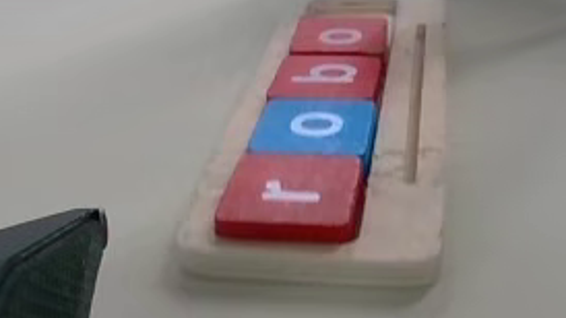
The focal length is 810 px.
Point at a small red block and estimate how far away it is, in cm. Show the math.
Position in the image: (284, 199)
Opposite edges: (224, 196), (363, 201)
Span in pixels = sqrt((363 - 224)^2 + (201 - 196)^2) = 139 px
Physical span: about 3.2 cm
Depth = focal length * physical span / span in pixels = 810 * 3.2 / 139 = 18.6 cm
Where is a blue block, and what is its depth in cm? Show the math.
Position in the image: (319, 126)
Opposite edges: (261, 119), (375, 136)
Span in pixels = sqrt((375 - 261)^2 + (136 - 119)^2) = 115 px
Physical span: about 3.2 cm
Depth = focal length * physical span / span in pixels = 810 * 3.2 / 115 = 22.5 cm
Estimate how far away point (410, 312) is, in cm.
17.0
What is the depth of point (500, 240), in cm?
18.8
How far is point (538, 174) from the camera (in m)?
0.21
